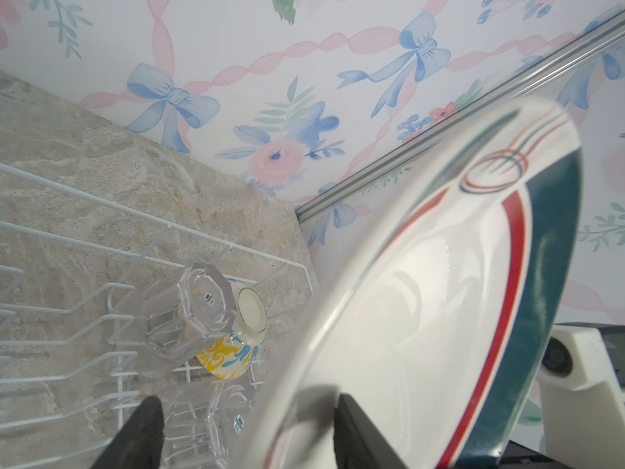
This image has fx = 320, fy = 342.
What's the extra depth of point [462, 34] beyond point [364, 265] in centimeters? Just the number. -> 49.8
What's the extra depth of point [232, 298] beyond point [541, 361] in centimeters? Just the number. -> 7.3
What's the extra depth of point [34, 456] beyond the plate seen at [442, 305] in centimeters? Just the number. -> 4.9
